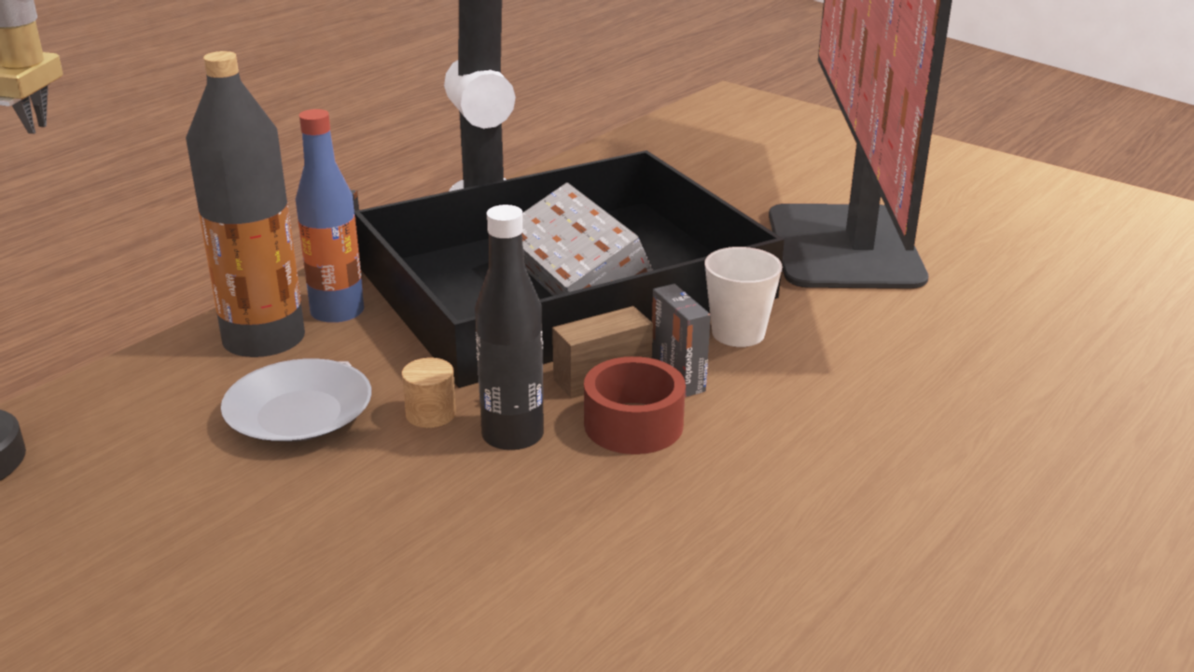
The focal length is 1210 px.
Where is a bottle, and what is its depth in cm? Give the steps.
Position in the image: (243, 216)
Edges: (217, 51), (268, 356)
Size in pixels = sqrt((268 - 217)**2 + (356 - 51)**2) = 309 px
Real size ~ 31.8 cm
Distance = focal length * real size / size in pixels = 1210 * 31.8 / 309 = 124.5 cm
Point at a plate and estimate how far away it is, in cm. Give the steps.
Position in the image: (296, 399)
Edges: (223, 400), (368, 400)
Size in pixels = 368 - 223 = 145 px
Real size ~ 14.0 cm
Distance = focal length * real size / size in pixels = 1210 * 14.0 / 145 = 116.8 cm
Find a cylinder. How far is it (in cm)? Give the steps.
Position in the image: (429, 392)
Edges: (426, 358), (431, 426)
Size in pixels = sqrt((431 - 426)**2 + (426 - 358)**2) = 68 px
Real size ~ 6.6 cm
Distance = focal length * real size / size in pixels = 1210 * 6.6 / 68 = 117.4 cm
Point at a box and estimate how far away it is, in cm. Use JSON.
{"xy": [577, 244], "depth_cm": 133.9}
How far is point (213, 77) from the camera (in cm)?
115.5
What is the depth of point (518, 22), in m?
4.789
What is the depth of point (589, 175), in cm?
155.2
